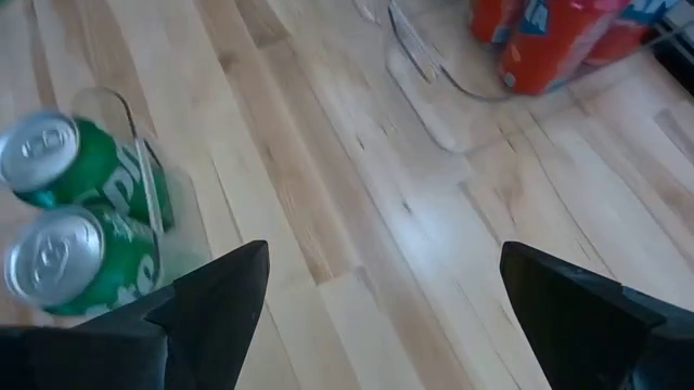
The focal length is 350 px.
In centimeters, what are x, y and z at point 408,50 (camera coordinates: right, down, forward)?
(6.0, -15.7, 37.5)

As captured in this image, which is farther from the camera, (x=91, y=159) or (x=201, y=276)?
(x=91, y=159)

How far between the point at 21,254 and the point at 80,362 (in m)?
0.21

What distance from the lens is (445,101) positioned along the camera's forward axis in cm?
35.2

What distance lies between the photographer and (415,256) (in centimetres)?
30.5

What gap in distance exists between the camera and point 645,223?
0.30m

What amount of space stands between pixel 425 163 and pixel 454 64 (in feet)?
0.39

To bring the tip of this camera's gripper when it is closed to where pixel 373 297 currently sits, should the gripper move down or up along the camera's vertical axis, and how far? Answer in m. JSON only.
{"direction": "down", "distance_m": 0.066}

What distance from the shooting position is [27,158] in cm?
21.0

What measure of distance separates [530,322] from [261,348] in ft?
0.81

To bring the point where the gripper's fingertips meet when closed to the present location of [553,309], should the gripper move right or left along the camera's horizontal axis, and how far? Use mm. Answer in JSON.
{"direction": "right", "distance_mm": 37}

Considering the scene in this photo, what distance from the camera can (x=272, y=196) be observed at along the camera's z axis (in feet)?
1.08

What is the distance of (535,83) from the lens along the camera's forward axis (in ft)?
1.05

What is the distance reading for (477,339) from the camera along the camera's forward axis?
28.1cm

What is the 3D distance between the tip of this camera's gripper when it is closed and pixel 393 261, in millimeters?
200

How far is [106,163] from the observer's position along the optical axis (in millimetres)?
224

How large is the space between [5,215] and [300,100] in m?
0.31

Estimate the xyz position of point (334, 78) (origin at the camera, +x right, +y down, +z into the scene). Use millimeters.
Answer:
(-19, -125, 369)

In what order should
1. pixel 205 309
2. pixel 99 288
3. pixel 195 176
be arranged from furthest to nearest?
pixel 195 176
pixel 99 288
pixel 205 309

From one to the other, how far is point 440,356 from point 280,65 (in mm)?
323

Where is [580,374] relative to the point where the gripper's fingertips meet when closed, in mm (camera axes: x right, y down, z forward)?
(38, 19, -35)

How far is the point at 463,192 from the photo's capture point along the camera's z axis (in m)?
0.32

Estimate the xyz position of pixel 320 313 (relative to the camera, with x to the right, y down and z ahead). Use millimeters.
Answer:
(-27, 98, 294)

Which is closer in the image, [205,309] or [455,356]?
[205,309]

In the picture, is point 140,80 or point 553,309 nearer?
point 553,309

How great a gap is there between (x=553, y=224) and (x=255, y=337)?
273 mm

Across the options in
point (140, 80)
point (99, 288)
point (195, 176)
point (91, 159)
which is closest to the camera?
point (99, 288)
